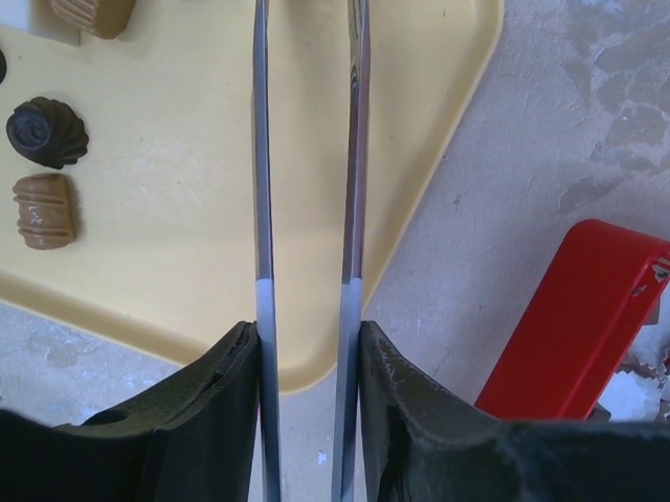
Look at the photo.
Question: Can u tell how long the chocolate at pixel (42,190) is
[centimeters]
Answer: 3.2cm

